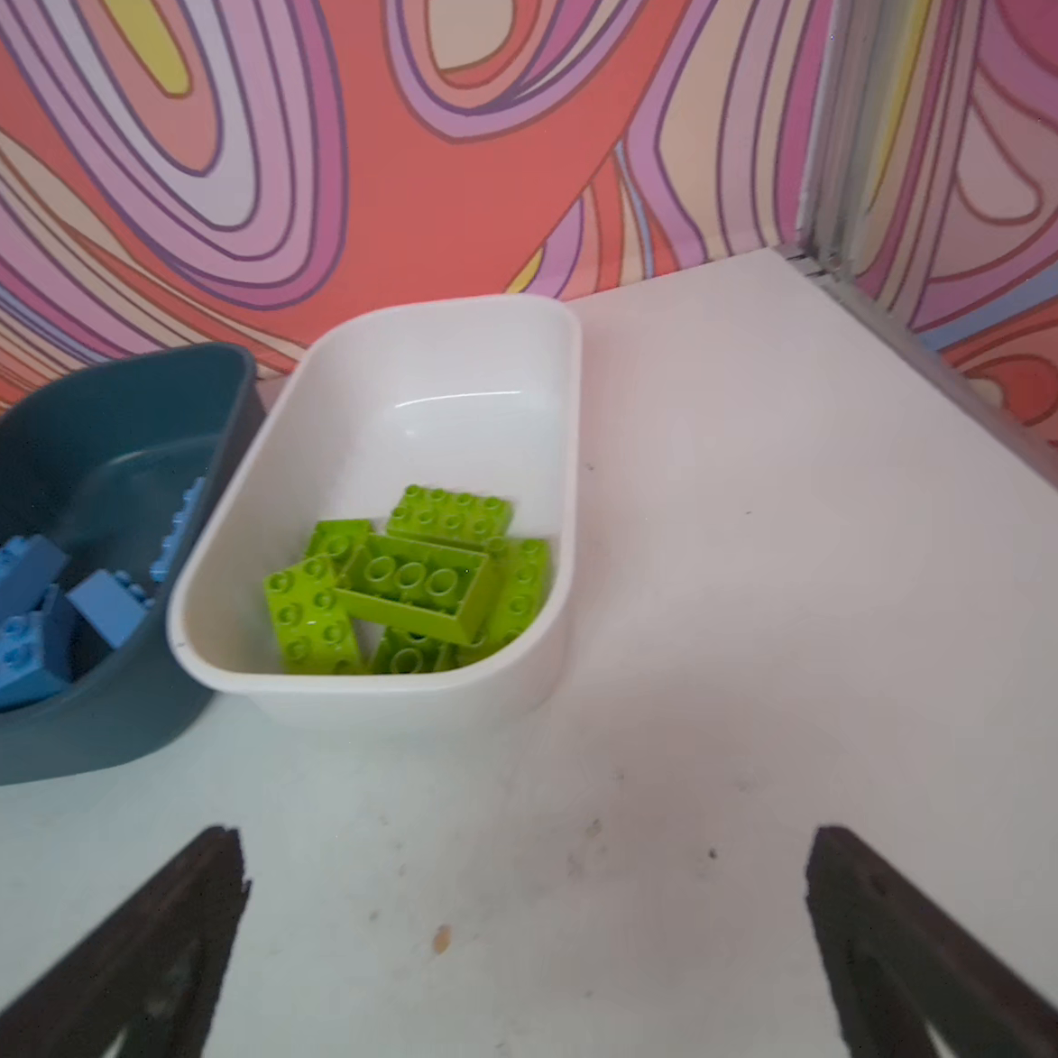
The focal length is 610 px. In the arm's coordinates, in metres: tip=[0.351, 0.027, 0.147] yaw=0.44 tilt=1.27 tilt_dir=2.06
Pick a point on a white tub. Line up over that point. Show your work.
White tub: at (434, 394)
Going straight down, the gripper lands at: (581, 1023)
Error right in the image: about -0.070 m
Error up in the image: about 0.309 m
Image right, in the arm's axes = (cos(yaw), sin(yaw)) = (cos(0.44), sin(0.44)) = (0.905, 0.426)
Image up, in the arm's axes = (-sin(yaw), cos(yaw)) = (-0.426, 0.905)
Move = error right * image right + error up * image up = -0.070 * (0.905, 0.426) + 0.309 * (-0.426, 0.905) = (-0.195, 0.250) m
New position = tip + move = (0.351, 0.027) + (-0.195, 0.250) = (0.156, 0.277) m
Length of the move = sqrt((-0.195)^2 + 0.250^2) = 0.317 m
Already lined up (within 0.02 m)? 0.317 >= 0.02, so no
